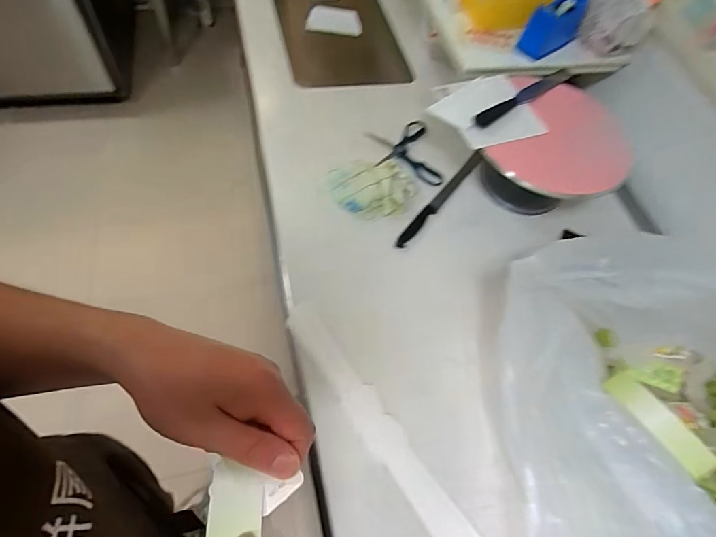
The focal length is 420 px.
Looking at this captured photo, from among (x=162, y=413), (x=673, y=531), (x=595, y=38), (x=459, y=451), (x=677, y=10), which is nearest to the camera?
(x=162, y=413)

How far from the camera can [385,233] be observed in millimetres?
770

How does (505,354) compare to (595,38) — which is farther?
(595,38)

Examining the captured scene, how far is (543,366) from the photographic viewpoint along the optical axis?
0.613 m

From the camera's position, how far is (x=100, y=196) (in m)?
1.953

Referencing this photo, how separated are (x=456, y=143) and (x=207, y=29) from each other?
2.167 m

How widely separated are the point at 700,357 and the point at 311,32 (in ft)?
3.513

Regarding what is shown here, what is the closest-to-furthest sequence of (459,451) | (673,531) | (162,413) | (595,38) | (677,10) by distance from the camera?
1. (162,413)
2. (673,531)
3. (459,451)
4. (677,10)
5. (595,38)

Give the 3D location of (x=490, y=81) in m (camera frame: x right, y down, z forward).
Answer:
(0.251, -0.353, 0.797)

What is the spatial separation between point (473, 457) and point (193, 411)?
49.5 centimetres

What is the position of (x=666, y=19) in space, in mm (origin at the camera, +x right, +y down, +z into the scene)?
(579, -468, 790)

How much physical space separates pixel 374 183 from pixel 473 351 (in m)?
0.344

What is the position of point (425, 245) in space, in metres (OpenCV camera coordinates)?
(0.123, -0.042, 0.769)

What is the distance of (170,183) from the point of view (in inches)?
79.20

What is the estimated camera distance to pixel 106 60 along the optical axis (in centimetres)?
214.3

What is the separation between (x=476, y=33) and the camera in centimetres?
86.9

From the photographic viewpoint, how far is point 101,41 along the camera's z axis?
2073 millimetres

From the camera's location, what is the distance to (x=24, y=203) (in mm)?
1862

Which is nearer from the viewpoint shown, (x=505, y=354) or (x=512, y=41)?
(x=505, y=354)

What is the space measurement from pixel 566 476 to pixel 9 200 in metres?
2.284

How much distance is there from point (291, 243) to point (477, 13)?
0.646 m

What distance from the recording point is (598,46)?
2.831 feet
